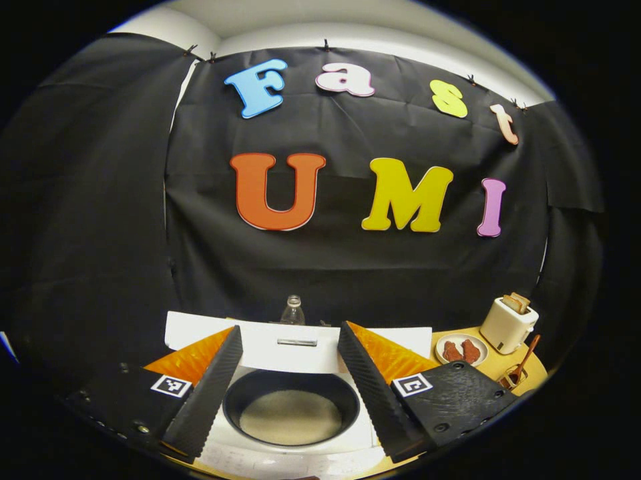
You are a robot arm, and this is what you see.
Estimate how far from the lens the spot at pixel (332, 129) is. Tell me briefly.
It's 61.6 cm away.
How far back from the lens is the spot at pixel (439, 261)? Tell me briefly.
Somewhere near 74.8 cm.
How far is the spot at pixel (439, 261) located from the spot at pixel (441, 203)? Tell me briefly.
About 25.3 cm.
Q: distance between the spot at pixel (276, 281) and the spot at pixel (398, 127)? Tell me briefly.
Looks like 74.9 cm.
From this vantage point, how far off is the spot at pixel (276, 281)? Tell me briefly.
Maybe 72.2 cm.
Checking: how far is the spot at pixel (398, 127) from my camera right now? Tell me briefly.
Somewhere near 60.8 cm.
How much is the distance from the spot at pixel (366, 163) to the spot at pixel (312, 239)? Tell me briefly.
approx 34.0 cm
